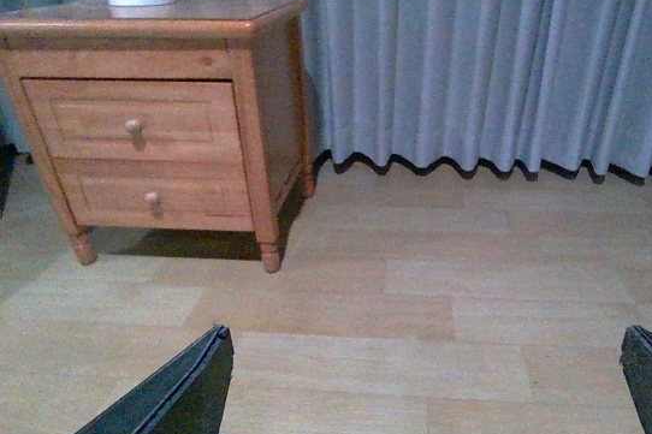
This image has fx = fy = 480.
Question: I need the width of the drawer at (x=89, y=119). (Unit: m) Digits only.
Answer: 0.143

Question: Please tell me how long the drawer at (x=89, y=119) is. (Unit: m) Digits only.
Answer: 0.360

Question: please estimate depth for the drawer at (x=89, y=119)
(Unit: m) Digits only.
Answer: 0.842

